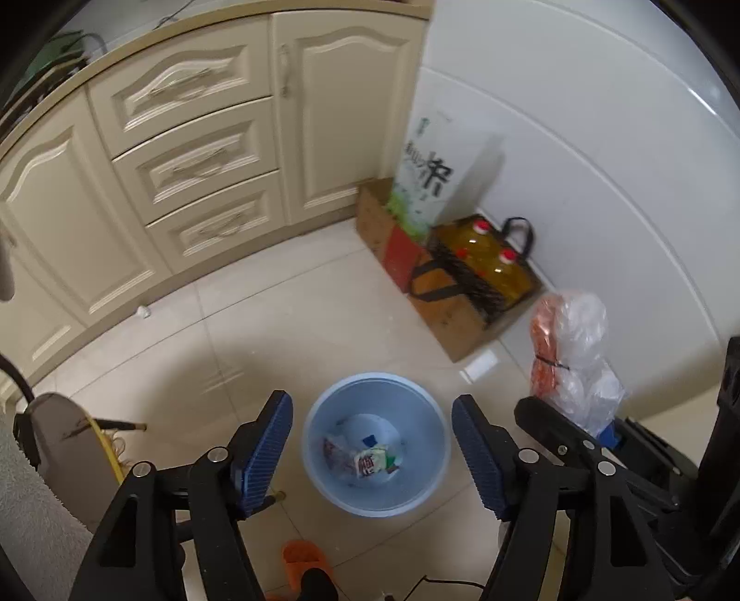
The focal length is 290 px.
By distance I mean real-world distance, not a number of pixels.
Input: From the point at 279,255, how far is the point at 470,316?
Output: 63.8 cm.
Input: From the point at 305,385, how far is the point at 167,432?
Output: 43.6 cm.
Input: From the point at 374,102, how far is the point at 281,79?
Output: 25.8 cm.
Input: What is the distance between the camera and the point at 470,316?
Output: 66.2 cm.
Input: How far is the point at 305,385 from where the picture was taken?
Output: 73.3 cm.
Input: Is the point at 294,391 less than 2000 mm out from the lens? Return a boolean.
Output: True
